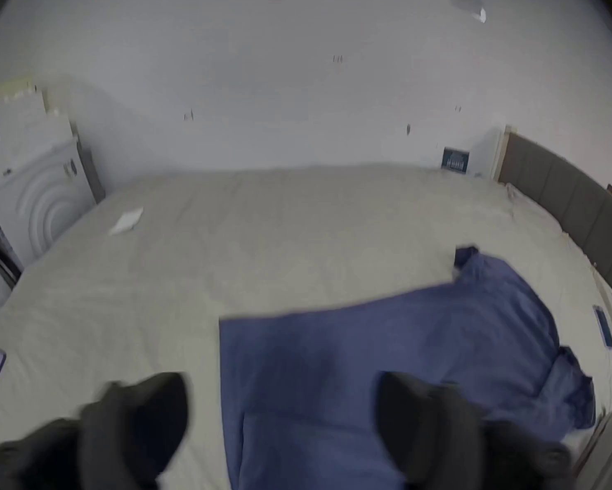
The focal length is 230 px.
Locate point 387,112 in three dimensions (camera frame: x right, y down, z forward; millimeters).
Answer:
(370, -587, 905)

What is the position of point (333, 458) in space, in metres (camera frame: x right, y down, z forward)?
(0.038, 0.232, 0.185)

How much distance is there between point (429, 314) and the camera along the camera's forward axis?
1.149 feet

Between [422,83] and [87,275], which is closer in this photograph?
[87,275]

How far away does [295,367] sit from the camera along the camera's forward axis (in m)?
0.278

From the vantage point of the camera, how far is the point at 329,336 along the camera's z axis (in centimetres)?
31.8

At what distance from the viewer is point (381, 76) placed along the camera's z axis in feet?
2.650

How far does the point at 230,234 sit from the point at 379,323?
0.370m

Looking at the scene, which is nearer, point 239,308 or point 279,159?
point 239,308

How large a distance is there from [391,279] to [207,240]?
397mm

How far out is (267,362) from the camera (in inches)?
11.02

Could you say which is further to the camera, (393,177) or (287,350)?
(393,177)

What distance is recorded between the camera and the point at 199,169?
995mm

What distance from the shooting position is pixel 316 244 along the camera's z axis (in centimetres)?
49.4

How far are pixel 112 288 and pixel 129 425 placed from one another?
471 mm

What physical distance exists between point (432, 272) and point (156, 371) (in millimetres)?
516

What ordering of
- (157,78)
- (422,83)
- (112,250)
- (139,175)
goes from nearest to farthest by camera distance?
(112,250) → (157,78) → (422,83) → (139,175)

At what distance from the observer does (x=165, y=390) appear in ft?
0.219

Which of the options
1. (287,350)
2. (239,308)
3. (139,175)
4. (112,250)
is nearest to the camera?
(287,350)

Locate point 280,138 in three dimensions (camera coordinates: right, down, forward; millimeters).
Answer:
(-102, -463, 953)

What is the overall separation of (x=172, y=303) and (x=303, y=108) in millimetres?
887

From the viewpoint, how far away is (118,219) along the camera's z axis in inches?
23.67

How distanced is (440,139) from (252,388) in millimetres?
1248
